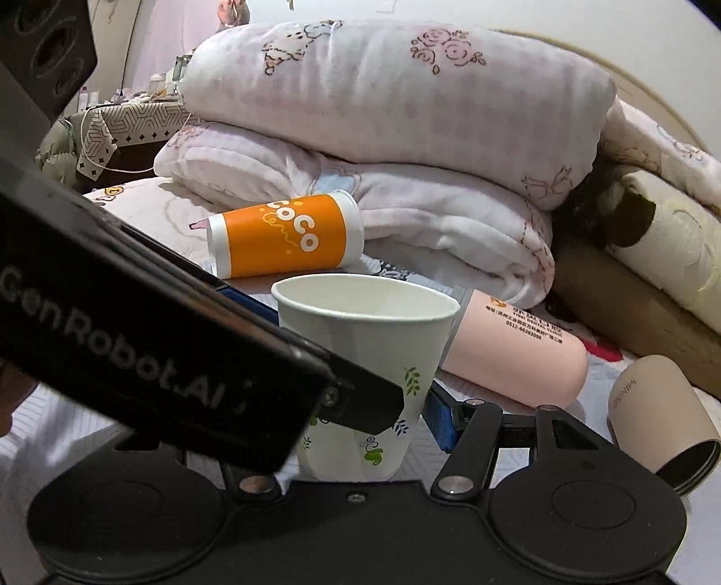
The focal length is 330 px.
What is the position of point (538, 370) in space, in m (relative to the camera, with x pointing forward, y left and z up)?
(0.190, -0.117, -0.036)

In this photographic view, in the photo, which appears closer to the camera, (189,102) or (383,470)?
(383,470)

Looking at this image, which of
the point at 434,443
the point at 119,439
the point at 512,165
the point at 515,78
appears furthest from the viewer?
the point at 512,165

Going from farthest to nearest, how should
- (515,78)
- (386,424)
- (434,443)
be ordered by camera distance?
(515,78), (434,443), (386,424)

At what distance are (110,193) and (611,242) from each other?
0.81m

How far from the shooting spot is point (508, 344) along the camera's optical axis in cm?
19.8

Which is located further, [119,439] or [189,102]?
[189,102]

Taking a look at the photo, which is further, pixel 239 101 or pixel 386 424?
pixel 239 101

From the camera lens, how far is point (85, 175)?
0.75 m

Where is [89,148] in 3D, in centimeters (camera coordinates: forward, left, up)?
(69.7, 82.0, 50.9)

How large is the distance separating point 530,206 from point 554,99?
0.452ft

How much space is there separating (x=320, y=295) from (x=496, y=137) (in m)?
0.28

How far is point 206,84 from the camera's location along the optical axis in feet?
1.26

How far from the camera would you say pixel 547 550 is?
3.6 cm

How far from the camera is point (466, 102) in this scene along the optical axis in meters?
0.28

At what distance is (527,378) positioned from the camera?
194 mm

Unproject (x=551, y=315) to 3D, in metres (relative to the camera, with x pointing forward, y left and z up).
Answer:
(0.417, -0.277, -0.003)

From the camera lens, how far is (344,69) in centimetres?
31.5

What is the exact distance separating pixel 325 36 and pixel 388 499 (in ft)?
1.55

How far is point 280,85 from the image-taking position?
34.8 centimetres

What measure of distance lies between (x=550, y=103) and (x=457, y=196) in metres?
0.15

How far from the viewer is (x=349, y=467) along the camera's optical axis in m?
0.11

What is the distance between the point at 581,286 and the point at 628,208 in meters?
0.13
